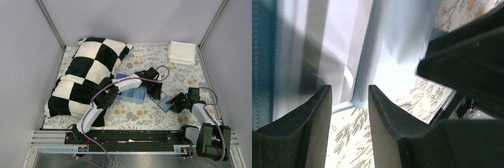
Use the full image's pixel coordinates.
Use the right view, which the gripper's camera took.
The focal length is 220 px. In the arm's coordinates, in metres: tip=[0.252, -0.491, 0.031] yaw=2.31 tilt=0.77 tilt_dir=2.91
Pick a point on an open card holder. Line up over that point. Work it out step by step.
Open card holder: pixel (261, 36)
Where the gripper would land: (341, 80)
Offset right in the picture ~ -0.047 m
Offset up in the picture ~ 0.045 m
Picture right, in the arm's axes = (cos(yaw), sin(yaw)) = (cos(2.31), sin(2.31)) = (-0.674, 0.739)
Picture up, in the arm's axes = (-sin(yaw), cos(yaw)) = (-0.739, -0.674)
Move = offset right * picture right + offset up * picture up = -0.047 * (-0.674, 0.739) + 0.045 * (-0.739, -0.674) = (-0.002, -0.065) m
Goal = tip + move = (0.252, -0.491) + (-0.002, -0.065) = (0.250, -0.556) m
Distance to move = sqrt((-0.002)**2 + (-0.065)**2) = 0.065 m
Lined up before the move (within 0.02 m)? 0.065 >= 0.02, so no
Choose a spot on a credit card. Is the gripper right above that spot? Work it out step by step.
Credit card: pixel (339, 31)
Where the gripper would land: (341, 80)
Offset right in the picture ~ -0.002 m
Offset up in the picture ~ 0.037 m
Picture right, in the arm's axes = (cos(yaw), sin(yaw)) = (cos(2.31), sin(2.31)) = (-0.674, 0.739)
Picture up, in the arm's axes = (-sin(yaw), cos(yaw)) = (-0.739, -0.674)
Move = offset right * picture right + offset up * picture up = -0.002 * (-0.674, 0.739) + 0.037 * (-0.739, -0.674) = (-0.026, -0.026) m
Goal = tip + move = (0.252, -0.491) + (-0.026, -0.026) = (0.226, -0.517) m
Distance to move = sqrt((-0.026)**2 + (-0.026)**2) = 0.037 m
Lined up (within 0.02 m)? 0.037 >= 0.02, so no
